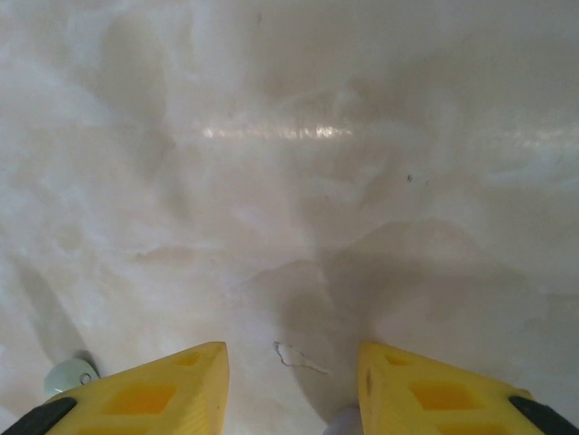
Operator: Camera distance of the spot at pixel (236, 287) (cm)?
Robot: around 10.2 cm
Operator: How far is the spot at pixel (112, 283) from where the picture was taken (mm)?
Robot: around 117 mm
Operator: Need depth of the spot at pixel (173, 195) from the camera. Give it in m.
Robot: around 0.100 m
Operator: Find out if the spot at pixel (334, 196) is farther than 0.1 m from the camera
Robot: nope
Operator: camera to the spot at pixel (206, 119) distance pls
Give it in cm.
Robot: around 9.2 cm
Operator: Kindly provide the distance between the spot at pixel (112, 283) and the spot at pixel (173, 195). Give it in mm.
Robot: around 41 mm
